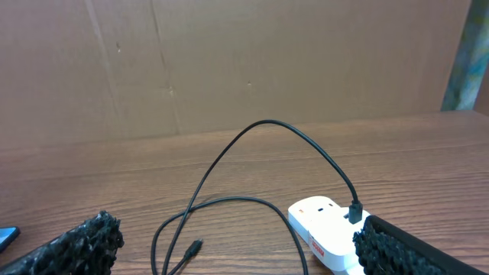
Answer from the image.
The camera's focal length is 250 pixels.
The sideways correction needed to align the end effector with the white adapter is 8.3 centimetres right.
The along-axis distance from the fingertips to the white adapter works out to 12.6 centimetres.
